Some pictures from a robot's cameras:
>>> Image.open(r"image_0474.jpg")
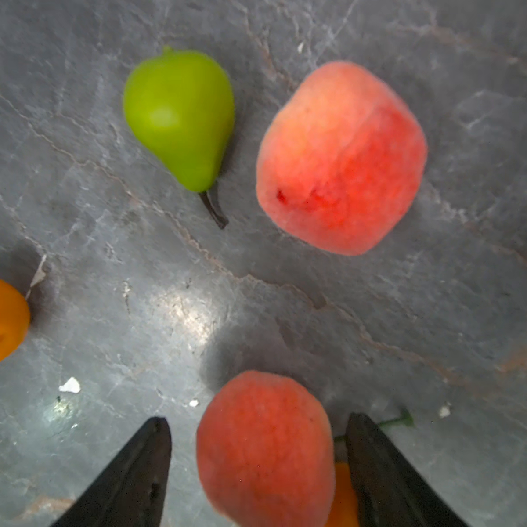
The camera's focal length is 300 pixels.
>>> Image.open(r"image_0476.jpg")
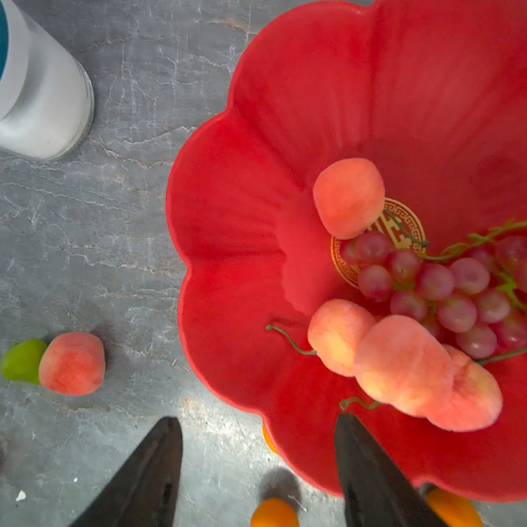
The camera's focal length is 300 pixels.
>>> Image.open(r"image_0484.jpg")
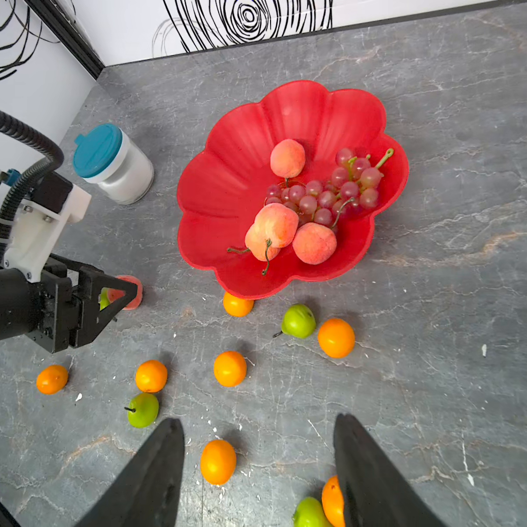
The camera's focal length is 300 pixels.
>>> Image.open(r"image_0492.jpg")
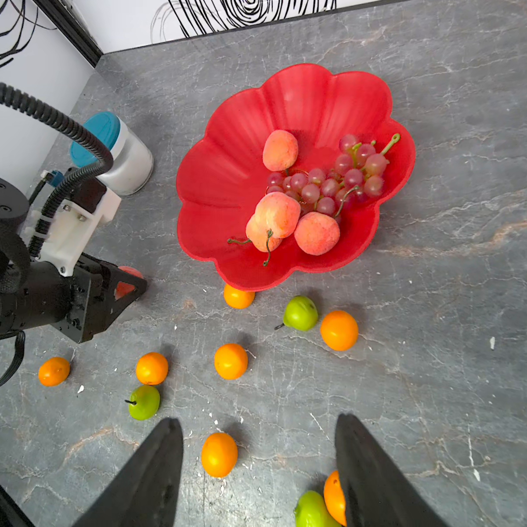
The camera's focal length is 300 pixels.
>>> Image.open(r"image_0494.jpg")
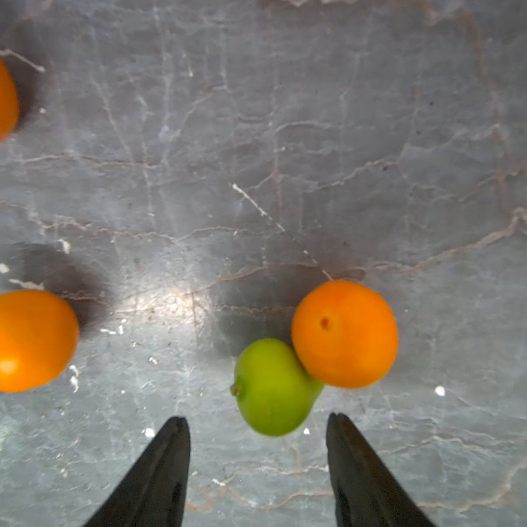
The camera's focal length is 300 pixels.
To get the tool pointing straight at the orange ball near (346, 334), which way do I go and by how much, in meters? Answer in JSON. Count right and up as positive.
{"right_m": 0.027, "up_m": 0.032}

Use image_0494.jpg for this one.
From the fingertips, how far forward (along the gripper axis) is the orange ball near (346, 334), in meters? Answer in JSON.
{"result_m": 0.005}

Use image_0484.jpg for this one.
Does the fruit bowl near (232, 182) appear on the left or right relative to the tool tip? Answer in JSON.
{"result": "left"}

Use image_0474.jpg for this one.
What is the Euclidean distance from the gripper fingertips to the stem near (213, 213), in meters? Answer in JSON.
{"result_m": 0.068}

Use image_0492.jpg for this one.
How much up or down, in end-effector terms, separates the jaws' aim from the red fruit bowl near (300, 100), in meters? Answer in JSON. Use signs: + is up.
{"up_m": 0.090}

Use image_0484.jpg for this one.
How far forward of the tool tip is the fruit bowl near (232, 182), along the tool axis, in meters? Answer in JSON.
{"result_m": 0.329}

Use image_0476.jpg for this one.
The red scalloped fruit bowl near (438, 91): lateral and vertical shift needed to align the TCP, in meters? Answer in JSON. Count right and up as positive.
{"right_m": 0.109, "up_m": 0.093}

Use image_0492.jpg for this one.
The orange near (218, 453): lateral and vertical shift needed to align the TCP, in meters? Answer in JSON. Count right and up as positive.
{"right_m": -0.031, "up_m": -0.163}

